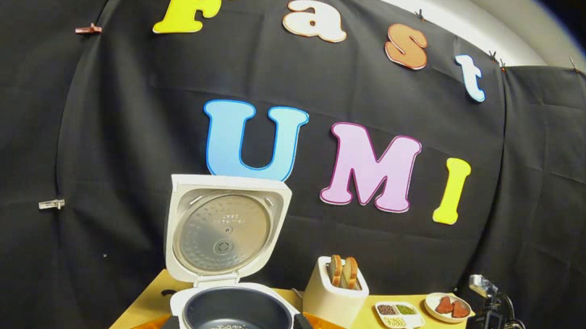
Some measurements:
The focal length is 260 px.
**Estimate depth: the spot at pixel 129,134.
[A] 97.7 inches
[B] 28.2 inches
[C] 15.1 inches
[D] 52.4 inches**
[B]

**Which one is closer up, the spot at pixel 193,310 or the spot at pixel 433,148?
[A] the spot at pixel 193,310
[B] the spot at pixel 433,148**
[A]

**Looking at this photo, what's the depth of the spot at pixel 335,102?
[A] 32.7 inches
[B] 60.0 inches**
[A]

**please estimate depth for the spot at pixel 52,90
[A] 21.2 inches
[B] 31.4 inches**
[A]

